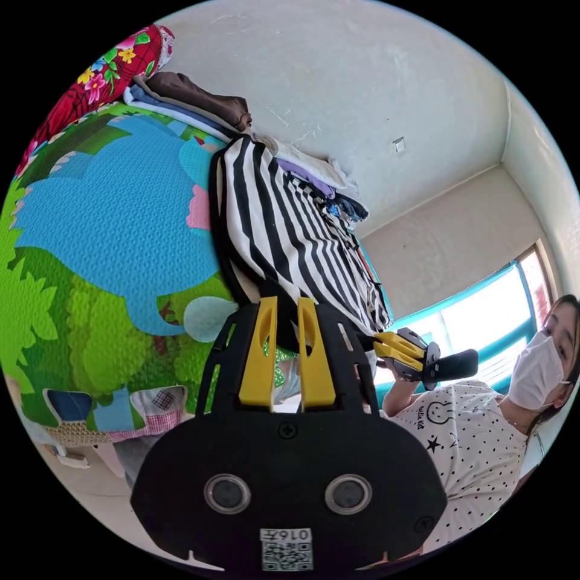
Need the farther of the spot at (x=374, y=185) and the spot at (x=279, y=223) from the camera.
The spot at (x=374, y=185)
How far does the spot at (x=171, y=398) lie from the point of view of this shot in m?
0.13 meters
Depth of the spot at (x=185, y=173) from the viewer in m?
0.24 meters
